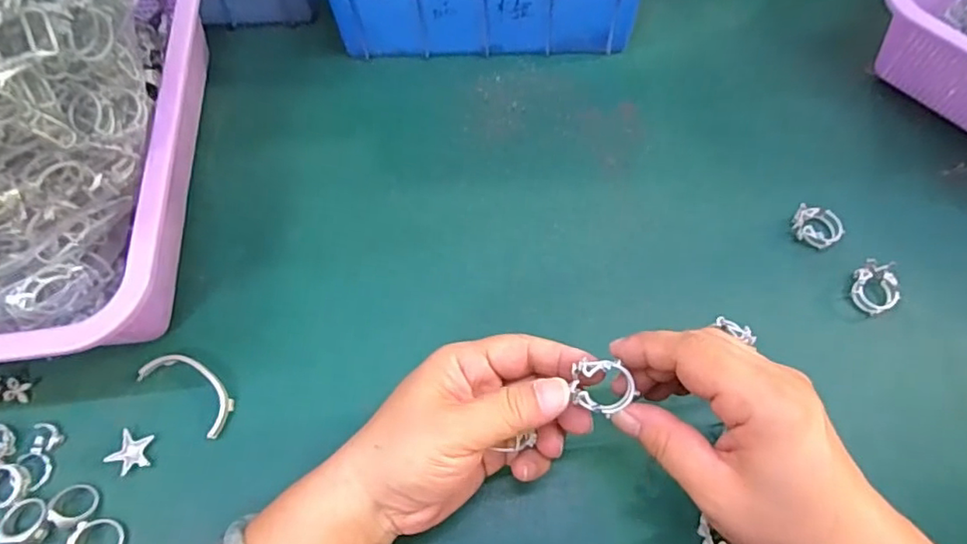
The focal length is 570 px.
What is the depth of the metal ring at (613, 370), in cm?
25.8
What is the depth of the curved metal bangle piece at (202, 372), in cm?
33.5
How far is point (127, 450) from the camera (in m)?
0.319
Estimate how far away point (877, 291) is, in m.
0.350
